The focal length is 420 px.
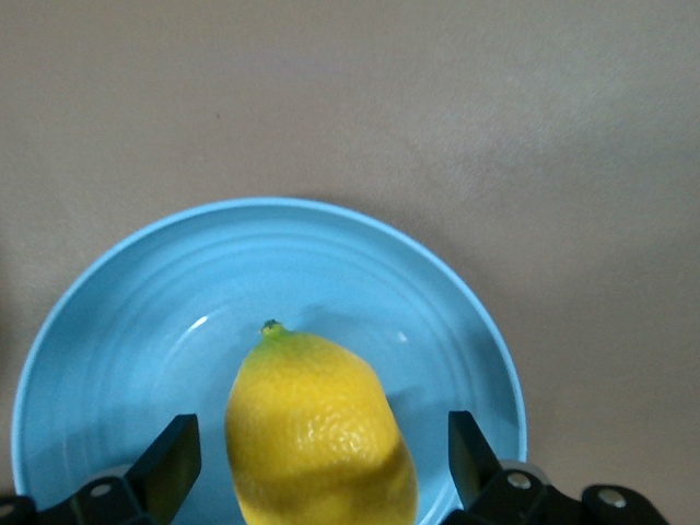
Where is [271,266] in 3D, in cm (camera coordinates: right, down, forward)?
(-3.1, 0.1, 16.4)

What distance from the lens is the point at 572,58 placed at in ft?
0.564

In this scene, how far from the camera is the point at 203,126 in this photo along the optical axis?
17.0cm

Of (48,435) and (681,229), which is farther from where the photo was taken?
(681,229)

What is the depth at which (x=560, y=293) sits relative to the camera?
0.594 feet

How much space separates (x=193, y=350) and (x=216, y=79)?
10.9cm

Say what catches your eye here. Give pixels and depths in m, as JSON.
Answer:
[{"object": "lemon", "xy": [316, 436], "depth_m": 0.119}, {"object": "round mid-blue plate", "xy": [109, 328], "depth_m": 0.157}, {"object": "blue plate", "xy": [131, 328], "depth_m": 0.161}]

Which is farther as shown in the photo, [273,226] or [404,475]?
[273,226]

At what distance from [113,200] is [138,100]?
1.64 inches

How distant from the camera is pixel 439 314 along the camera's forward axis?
163 mm

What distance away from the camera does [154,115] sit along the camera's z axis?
0.169m

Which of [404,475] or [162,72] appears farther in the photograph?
[162,72]

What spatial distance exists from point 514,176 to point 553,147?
2.0 cm

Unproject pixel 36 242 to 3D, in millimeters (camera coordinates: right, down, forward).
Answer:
(-129, -9, 172)

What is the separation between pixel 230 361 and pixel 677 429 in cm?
19.9

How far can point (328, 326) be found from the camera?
169 mm

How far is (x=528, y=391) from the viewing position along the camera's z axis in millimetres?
185

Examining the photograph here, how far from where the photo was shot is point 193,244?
6.17 inches
